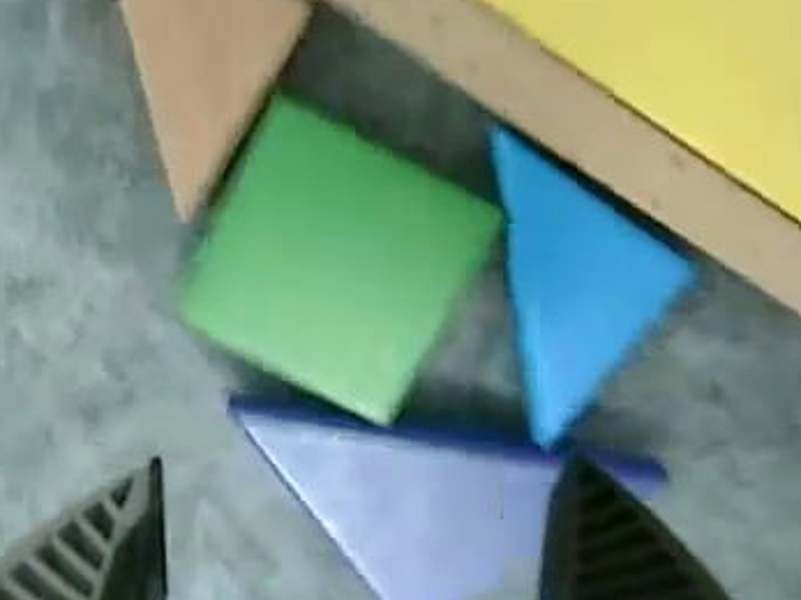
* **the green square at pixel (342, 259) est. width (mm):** 36
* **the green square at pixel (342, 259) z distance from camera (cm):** 14.4
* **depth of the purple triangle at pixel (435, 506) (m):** 0.159
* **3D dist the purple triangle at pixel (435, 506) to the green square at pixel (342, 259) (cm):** 4.3
